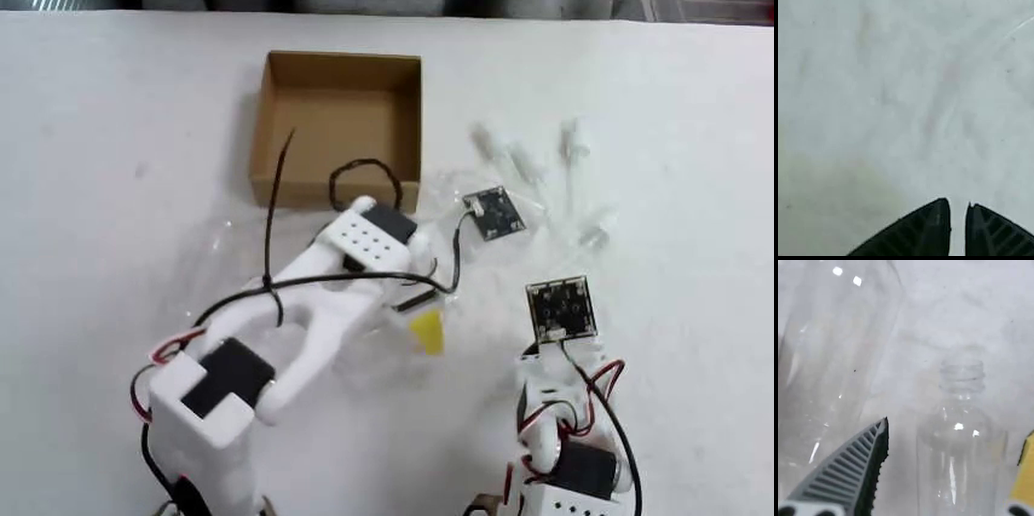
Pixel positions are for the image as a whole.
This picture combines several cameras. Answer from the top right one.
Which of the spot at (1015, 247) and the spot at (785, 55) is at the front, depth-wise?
spot at (1015, 247)
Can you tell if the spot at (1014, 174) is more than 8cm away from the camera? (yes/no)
yes
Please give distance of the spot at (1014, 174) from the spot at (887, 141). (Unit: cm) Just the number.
4.5
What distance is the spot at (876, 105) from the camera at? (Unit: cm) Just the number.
16.7
